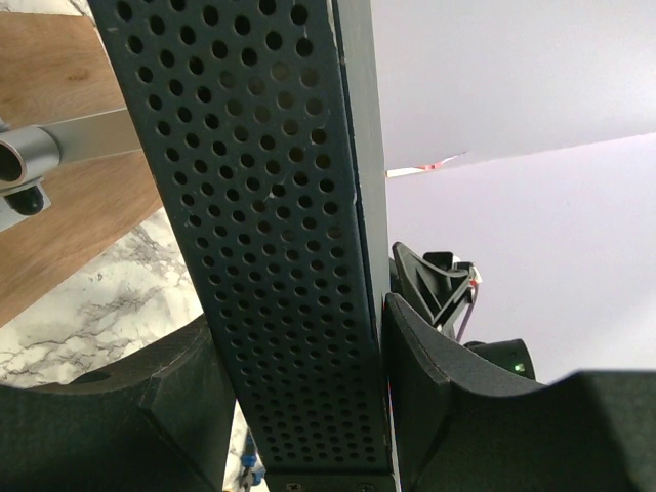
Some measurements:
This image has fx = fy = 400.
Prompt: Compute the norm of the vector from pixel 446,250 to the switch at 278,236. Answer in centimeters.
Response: My estimate is 79.0 cm.

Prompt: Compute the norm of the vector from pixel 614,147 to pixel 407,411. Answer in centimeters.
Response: My estimate is 93.5 cm.

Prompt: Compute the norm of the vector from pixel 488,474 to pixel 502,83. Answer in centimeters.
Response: My estimate is 72.6 cm.

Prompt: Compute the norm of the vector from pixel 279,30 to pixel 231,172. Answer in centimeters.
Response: My estimate is 2.9 cm.

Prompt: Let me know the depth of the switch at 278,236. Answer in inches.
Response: 3.6 in.

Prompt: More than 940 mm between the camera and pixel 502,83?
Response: No

